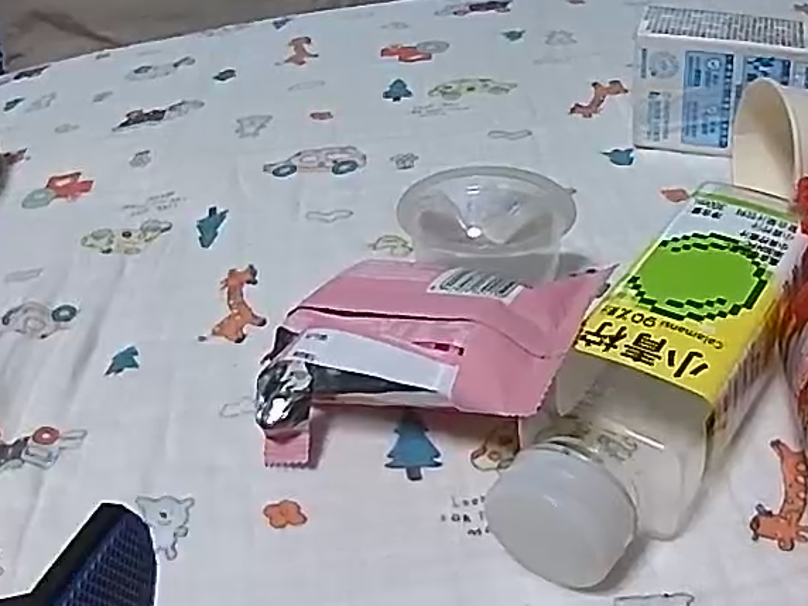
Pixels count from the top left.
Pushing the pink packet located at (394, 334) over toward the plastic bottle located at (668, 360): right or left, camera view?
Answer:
Right.
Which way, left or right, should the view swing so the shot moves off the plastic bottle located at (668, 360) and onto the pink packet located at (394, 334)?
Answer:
Left.
